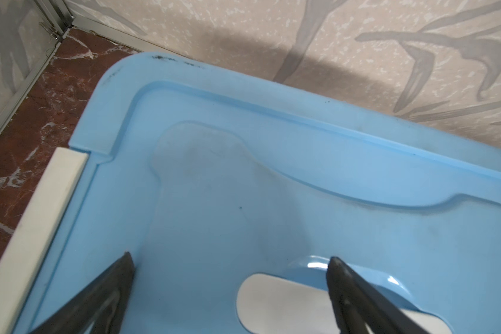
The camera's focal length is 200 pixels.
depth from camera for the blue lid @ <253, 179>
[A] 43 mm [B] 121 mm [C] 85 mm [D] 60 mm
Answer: B
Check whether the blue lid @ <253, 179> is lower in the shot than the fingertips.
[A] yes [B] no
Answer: B
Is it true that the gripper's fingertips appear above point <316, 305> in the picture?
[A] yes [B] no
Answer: A
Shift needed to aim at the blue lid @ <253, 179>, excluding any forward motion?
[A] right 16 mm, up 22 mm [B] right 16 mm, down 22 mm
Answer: A
